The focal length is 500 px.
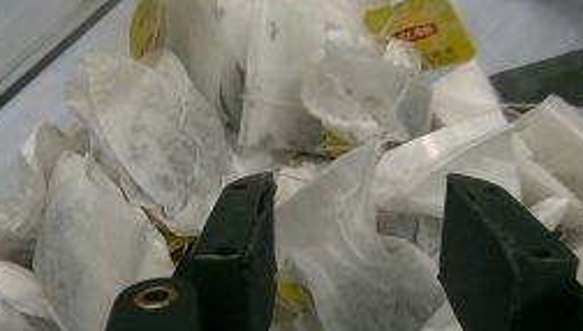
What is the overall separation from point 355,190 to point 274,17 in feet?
0.177

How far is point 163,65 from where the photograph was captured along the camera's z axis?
146 millimetres

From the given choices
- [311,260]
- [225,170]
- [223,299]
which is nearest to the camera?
[223,299]

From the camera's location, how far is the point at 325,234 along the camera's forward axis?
11.4cm

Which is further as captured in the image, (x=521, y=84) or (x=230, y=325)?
(x=521, y=84)

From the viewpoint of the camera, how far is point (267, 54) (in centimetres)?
13.5

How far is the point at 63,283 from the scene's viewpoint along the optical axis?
0.129m

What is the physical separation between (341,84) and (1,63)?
183mm

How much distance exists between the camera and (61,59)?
234mm

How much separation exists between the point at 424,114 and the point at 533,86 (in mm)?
78

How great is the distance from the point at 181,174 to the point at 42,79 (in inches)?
5.24

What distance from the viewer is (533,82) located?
0.637 feet

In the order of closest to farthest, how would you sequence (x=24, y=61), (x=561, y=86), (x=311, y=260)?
(x=311, y=260)
(x=561, y=86)
(x=24, y=61)

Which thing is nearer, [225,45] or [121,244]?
[121,244]

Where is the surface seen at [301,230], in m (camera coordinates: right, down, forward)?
(0.002, 0.015, 0.114)

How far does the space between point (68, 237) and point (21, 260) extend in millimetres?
27

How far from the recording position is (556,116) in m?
0.143

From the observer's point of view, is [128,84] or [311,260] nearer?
[311,260]

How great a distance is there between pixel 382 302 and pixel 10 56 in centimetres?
21.0

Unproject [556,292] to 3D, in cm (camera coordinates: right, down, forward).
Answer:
(3.7, 1.8, 6.7)

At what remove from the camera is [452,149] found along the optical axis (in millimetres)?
132

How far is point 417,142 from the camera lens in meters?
0.131

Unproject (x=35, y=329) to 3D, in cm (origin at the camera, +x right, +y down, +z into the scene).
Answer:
(-6.8, 4.4, 13.4)
